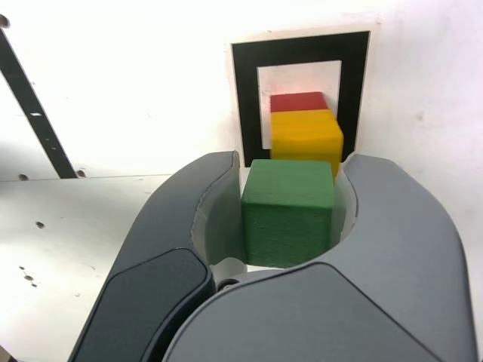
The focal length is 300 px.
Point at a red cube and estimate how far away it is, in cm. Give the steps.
Position in the image: (298, 102)
Edge pixels: (270, 103), (326, 100)
Span in the image = sqrt((326 - 270)^2 + (103 - 100)^2) = 56 px
Real span ≈ 4.2 cm
Depth = focal length * real span / span in the image = 300 * 4.2 / 56 = 22.5 cm
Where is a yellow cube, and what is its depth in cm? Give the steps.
Position in the image: (306, 139)
Edge pixels: (271, 144), (342, 144)
Span in the image = 342 - 271 = 71 px
Real span ≈ 4.0 cm
Depth = focal length * real span / span in the image = 300 * 4.0 / 71 = 16.9 cm
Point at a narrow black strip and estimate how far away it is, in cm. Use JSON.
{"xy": [29, 113], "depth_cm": 25.7}
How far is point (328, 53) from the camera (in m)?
0.21
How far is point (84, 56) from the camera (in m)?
0.23
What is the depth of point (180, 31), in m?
0.21
